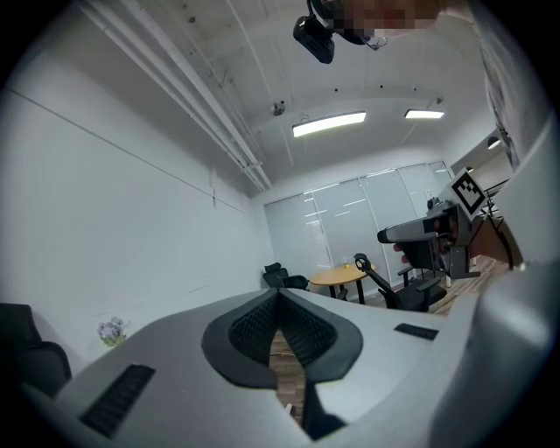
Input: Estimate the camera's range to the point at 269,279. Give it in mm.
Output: approx. 2274 mm
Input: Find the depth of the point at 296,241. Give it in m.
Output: approx. 2.643 m
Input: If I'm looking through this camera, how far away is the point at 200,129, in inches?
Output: approx. 62.9 in
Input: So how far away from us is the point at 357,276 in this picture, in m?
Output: approx. 1.450 m
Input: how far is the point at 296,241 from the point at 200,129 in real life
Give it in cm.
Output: approx. 261.5 cm
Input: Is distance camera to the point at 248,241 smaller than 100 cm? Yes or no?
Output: no
